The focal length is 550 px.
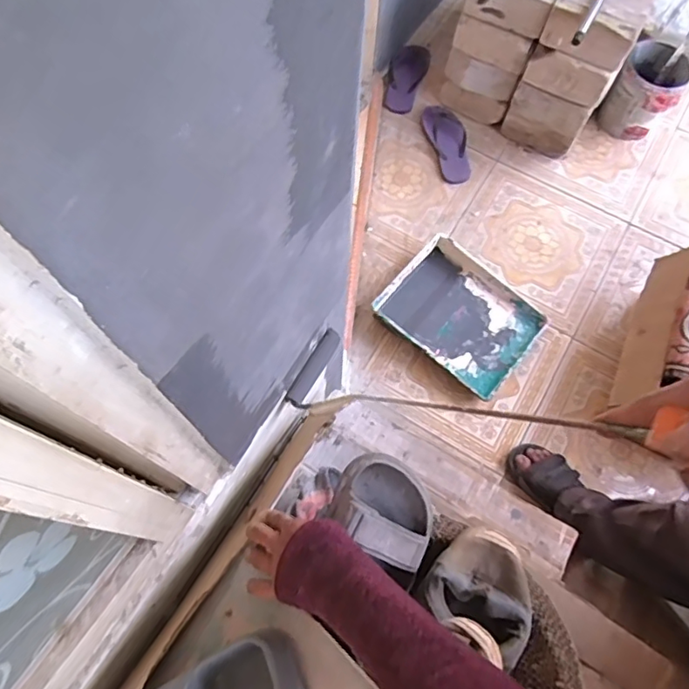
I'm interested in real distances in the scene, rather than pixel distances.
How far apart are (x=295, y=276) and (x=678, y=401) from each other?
30.5 cm

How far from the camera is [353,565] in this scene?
1.553ft

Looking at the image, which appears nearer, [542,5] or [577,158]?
[542,5]

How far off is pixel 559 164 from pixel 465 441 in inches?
33.47

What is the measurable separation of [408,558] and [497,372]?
2.624ft

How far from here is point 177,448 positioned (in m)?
0.465

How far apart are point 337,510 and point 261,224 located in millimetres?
349

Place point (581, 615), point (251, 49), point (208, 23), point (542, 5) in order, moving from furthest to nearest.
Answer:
1. point (542, 5)
2. point (581, 615)
3. point (251, 49)
4. point (208, 23)

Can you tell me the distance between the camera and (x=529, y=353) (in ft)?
4.451

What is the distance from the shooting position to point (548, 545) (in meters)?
0.723

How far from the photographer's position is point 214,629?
599 millimetres

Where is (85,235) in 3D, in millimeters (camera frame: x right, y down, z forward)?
(-105, -44, 225)

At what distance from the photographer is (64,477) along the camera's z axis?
321 millimetres

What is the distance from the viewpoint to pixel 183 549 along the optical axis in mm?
637

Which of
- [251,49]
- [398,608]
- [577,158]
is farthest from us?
[577,158]

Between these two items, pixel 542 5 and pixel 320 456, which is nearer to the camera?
pixel 320 456

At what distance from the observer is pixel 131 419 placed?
0.366 meters

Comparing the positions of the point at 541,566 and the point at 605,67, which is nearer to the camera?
the point at 541,566

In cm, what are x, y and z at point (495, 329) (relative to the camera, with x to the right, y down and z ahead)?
(37.3, -3.8, 136.7)

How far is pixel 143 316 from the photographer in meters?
0.291

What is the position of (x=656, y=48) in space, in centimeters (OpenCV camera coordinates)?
(86.9, -82.5, 154.5)

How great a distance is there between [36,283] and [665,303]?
1334mm

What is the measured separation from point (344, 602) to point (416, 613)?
66 mm
